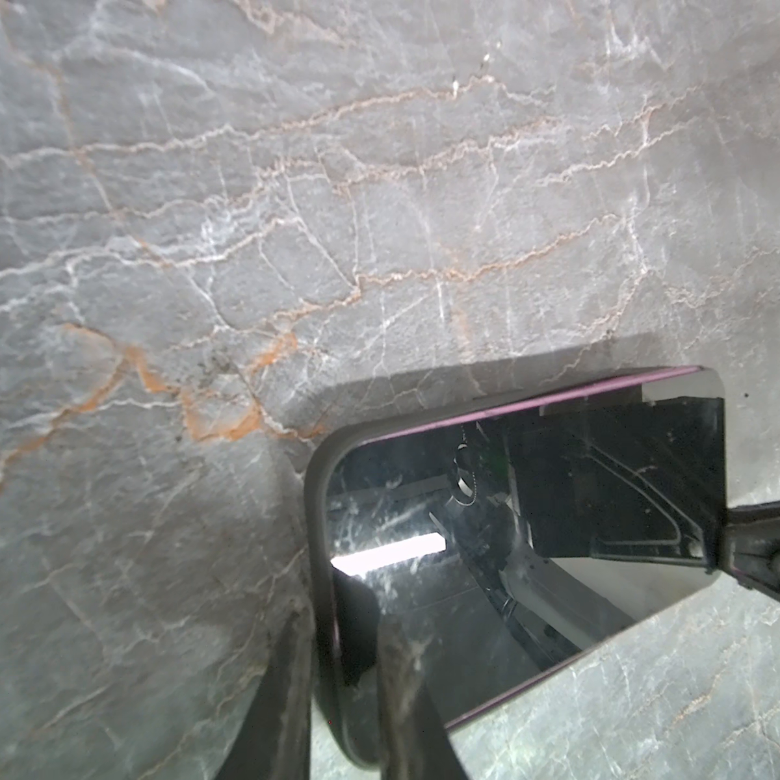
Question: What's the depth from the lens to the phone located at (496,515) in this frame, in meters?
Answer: 0.110 m

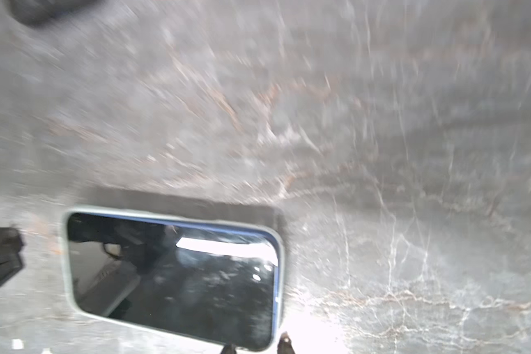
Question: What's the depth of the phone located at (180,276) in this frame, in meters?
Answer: 0.179 m

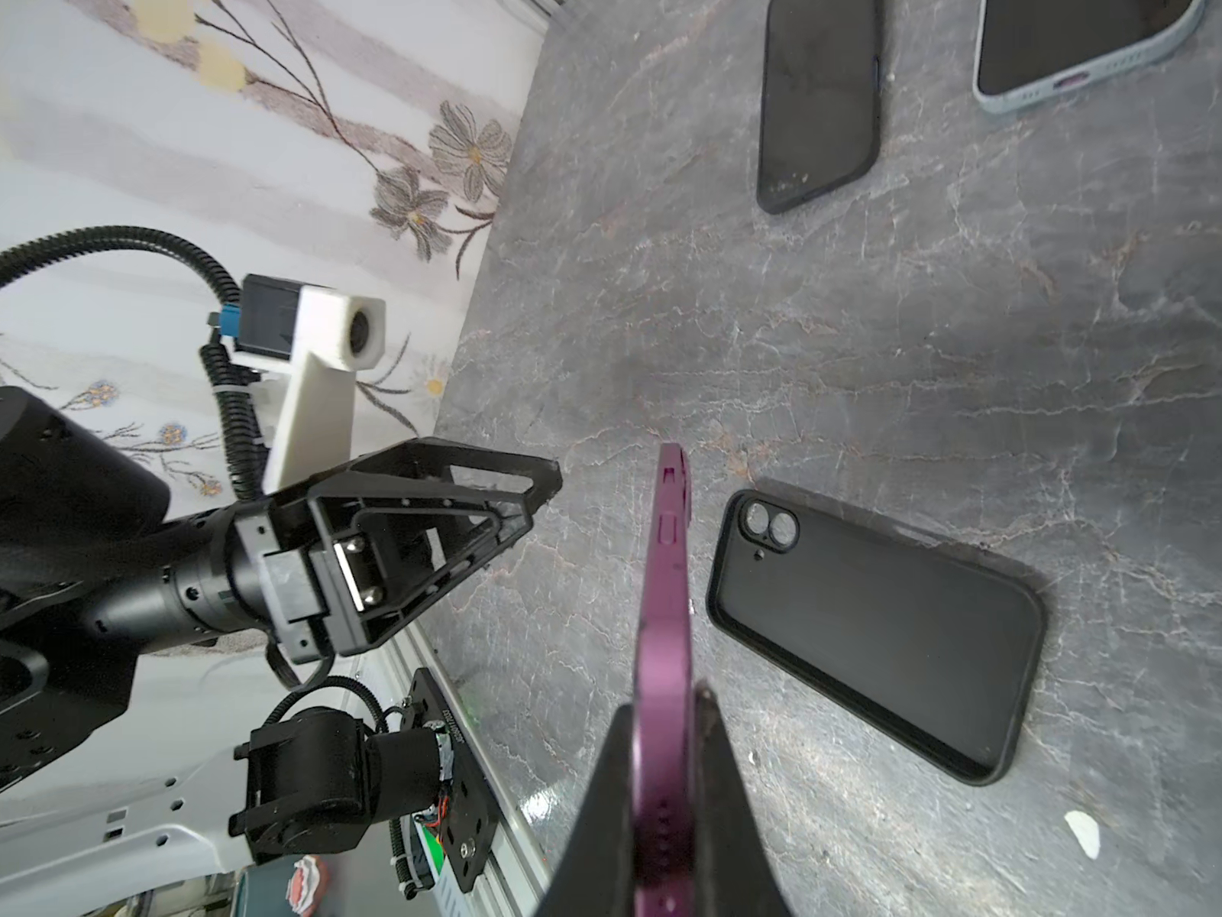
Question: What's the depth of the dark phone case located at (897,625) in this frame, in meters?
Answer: 0.226 m

